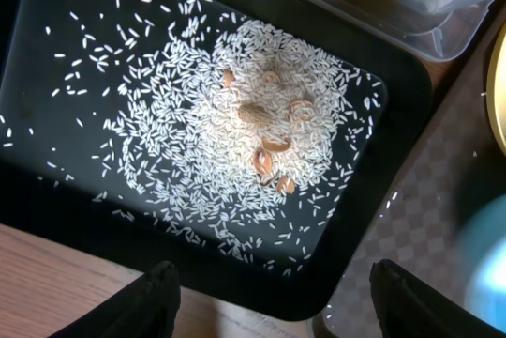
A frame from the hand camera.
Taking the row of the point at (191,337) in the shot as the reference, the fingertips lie above it.
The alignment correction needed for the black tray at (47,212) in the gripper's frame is 151 mm to the left and 43 mm down.
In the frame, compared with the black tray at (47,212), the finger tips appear lower.
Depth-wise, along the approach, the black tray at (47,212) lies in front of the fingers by 98 mm.
